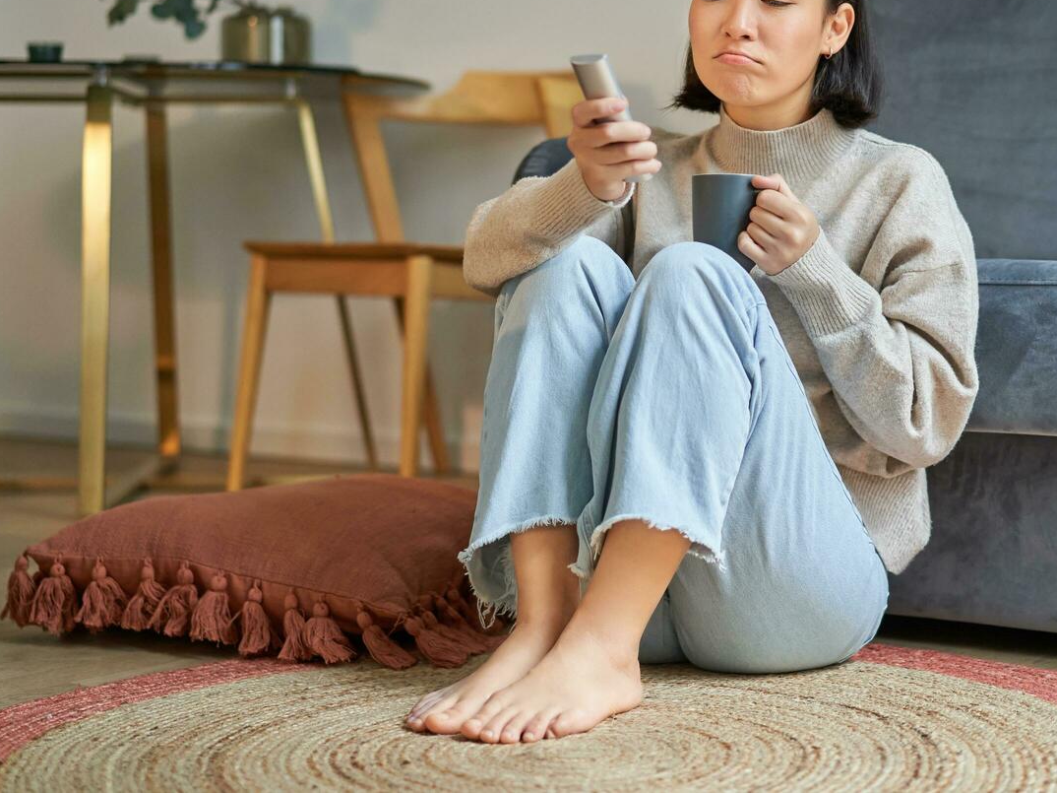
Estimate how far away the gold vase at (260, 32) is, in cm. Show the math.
Endpoints: (220, 34), (312, 37)
Real span ≈ 18.2 cm
Span in the image = √((312 - 220)² + (37 - 34)²) = 92 px
Focal length ≈ 1480 px
Depth = focal length × real span / span in the image = 1480 × 18.2 / 92 = 292.8 cm
